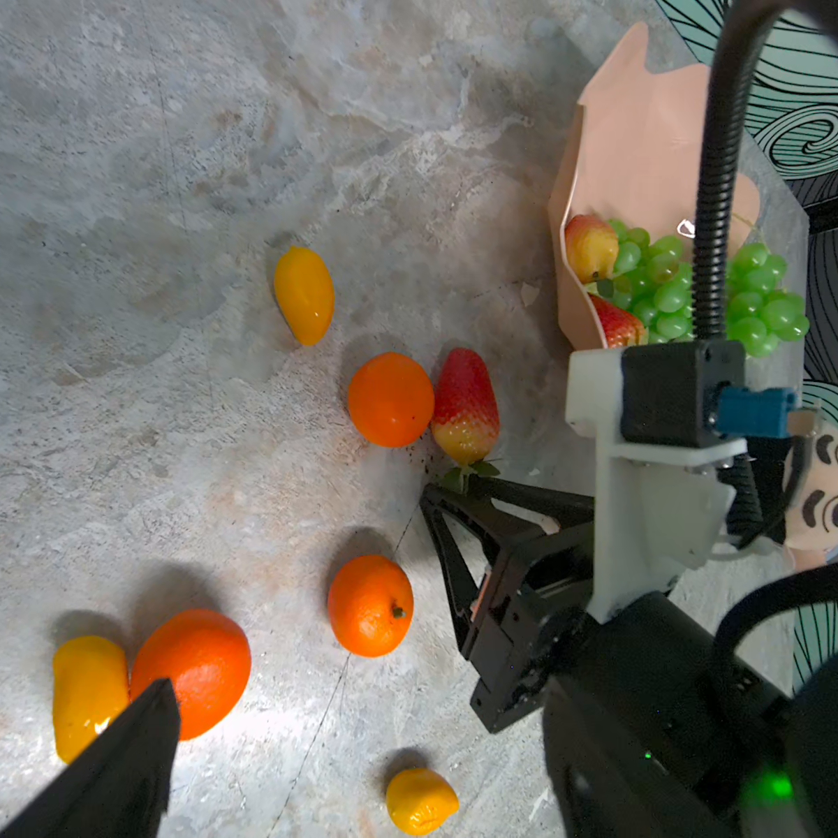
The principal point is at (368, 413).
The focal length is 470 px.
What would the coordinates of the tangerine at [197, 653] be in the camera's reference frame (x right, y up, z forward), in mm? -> [-58, -75, 167]
